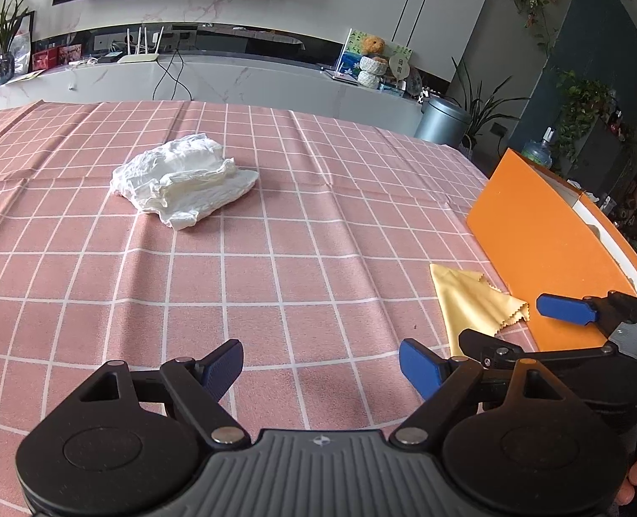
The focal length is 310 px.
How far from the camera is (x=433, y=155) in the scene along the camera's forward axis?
52.9 cm

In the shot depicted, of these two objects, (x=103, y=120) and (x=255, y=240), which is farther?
(x=103, y=120)

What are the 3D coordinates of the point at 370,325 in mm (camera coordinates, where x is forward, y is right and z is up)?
(210, 36, -46)

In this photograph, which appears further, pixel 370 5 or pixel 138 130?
pixel 370 5

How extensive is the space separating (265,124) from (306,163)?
12.1 centimetres

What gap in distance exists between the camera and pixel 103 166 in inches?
10.37

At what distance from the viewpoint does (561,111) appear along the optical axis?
1748 millimetres

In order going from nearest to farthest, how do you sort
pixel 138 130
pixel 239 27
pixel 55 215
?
pixel 55 215
pixel 138 130
pixel 239 27

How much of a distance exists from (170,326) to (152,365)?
2.8 cm

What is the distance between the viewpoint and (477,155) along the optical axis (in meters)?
2.019

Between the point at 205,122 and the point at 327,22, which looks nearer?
the point at 205,122

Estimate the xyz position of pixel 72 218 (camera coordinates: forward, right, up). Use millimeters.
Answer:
(204, -208, 36)

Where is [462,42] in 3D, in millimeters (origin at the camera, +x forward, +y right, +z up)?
(1400, 853, 1311)

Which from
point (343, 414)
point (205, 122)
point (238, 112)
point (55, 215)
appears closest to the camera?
point (343, 414)

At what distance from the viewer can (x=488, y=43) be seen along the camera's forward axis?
4.645 ft

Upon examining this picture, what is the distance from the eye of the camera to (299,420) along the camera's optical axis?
150 millimetres

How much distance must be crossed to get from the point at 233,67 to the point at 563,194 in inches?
51.79

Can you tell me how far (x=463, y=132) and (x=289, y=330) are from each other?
1.570 metres

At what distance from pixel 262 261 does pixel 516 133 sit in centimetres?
250.6

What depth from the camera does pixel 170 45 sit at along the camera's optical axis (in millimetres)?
1137

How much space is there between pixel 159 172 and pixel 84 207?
0.254 ft

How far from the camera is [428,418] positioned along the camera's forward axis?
6.1 centimetres

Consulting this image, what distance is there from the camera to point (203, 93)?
1.204 m
